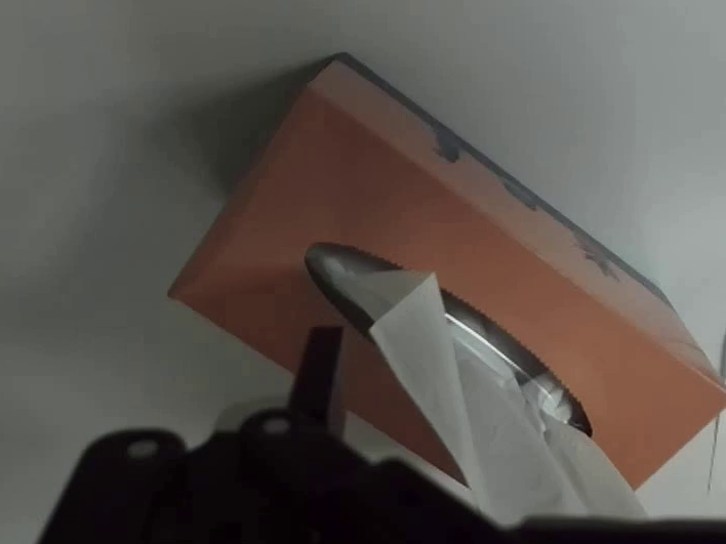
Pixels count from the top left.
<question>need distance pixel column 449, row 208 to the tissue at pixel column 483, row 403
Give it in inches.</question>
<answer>3.1</answer>
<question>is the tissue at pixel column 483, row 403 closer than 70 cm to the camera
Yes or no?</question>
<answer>Yes</answer>
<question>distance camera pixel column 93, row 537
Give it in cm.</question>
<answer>9.2</answer>
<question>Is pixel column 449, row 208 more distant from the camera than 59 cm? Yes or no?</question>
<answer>No</answer>
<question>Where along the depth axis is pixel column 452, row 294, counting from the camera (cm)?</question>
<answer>32.4</answer>
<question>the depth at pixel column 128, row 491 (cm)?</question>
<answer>10.0</answer>
